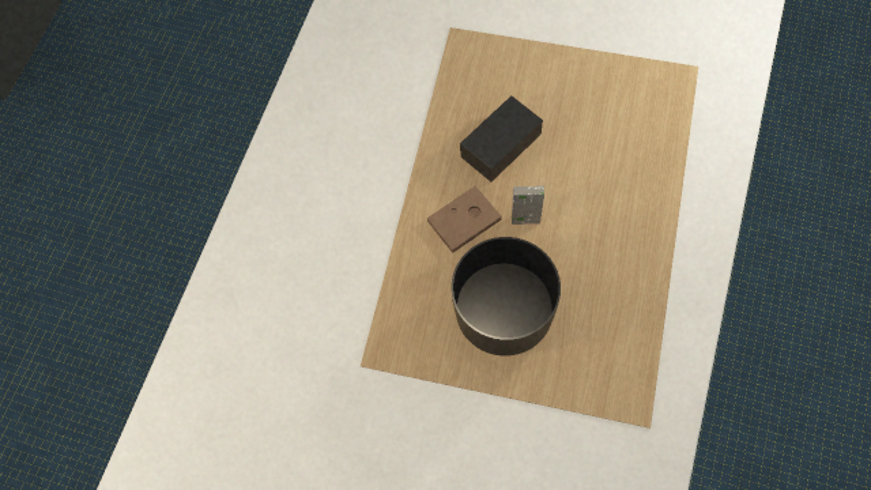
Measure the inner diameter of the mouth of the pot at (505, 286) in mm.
135
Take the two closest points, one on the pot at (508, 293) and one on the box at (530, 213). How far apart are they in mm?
56
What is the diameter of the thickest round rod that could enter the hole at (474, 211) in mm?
18
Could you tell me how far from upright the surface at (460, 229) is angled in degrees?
90
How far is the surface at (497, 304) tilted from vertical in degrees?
90
